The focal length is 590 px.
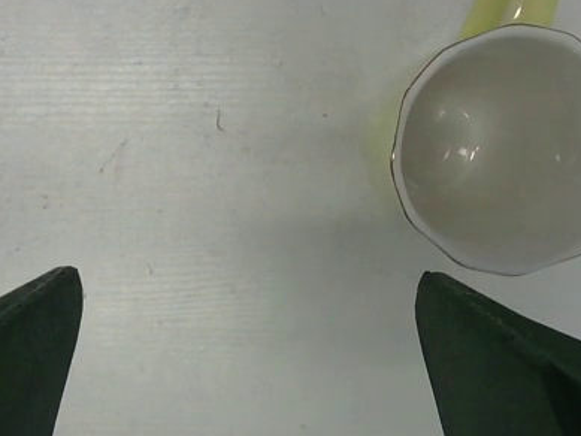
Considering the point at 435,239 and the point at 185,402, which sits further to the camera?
the point at 185,402

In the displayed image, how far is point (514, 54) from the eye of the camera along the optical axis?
19.5 cm

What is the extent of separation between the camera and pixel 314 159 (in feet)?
1.00

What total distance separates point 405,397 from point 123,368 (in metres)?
0.16

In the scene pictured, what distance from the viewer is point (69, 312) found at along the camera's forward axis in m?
0.14

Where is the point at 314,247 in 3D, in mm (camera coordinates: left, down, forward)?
(-12, 15, 314)

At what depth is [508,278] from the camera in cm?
32.3

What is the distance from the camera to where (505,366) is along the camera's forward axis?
0.10 metres

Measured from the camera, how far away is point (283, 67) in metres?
0.30

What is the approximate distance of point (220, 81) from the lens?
11.70 inches

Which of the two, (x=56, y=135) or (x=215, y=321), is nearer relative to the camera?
(x=56, y=135)

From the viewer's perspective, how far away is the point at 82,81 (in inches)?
11.54

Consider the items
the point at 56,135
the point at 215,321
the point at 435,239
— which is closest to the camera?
the point at 435,239

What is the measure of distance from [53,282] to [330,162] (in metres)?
0.20

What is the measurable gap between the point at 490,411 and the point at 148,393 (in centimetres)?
25.3

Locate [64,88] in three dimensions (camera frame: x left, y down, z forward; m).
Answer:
(0.115, -0.066, 0.293)

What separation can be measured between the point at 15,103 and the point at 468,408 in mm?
267

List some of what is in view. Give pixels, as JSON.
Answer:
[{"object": "pale yellow mug", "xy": [517, 150]}]
